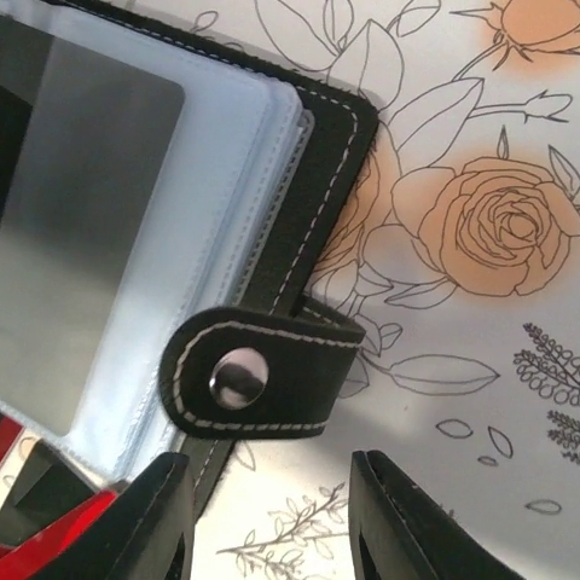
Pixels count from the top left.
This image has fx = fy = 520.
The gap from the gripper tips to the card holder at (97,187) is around 7 centimeters.
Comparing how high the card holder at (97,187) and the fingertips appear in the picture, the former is higher.
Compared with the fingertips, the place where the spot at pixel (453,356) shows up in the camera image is higher.
